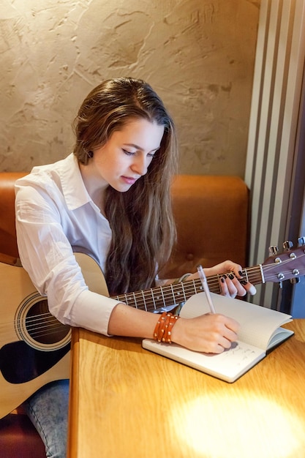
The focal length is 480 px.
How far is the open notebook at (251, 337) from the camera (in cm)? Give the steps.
Edges: (142, 345), (293, 333)
Physical size ≈ 32.3 cm
Size in the image = √((293 - 142)² + (345 - 333)²) = 151 px
Distance = focal length · physical size / size in the image = 480 · 32.3 / 151 = 102.7 cm
